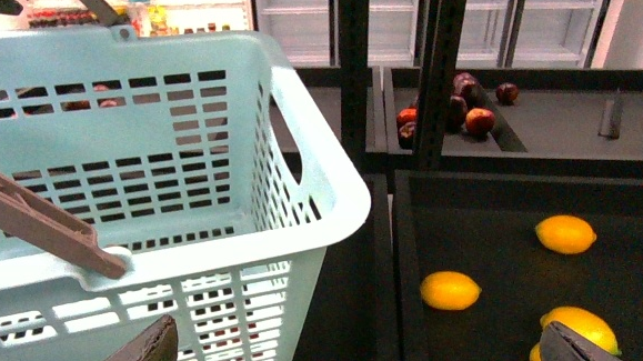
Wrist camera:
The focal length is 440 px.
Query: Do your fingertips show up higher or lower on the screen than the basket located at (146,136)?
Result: Lower
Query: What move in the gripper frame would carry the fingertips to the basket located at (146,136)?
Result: Left: 17.8cm / down: 5.9cm / forward: 33.5cm
